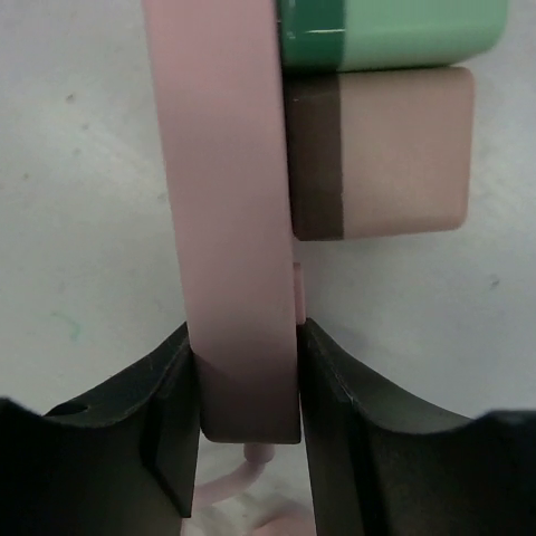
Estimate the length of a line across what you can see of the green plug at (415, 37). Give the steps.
Physical span ≈ 4.7 cm
Endpoints: (280, 37), (499, 37)
Apparent span = 499 - 280 = 219 px
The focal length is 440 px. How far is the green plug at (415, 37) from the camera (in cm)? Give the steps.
Distance from the camera = focal length × physical span / apparent span = 440 × 4.7 / 219 = 9.4 cm
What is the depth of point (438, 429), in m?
0.042
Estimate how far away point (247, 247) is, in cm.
10.5
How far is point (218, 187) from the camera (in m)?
0.100
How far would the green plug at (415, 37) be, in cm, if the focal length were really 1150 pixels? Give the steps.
Distance from the camera = focal length × physical span / apparent span = 1150 × 4.7 / 219 = 24.7 cm
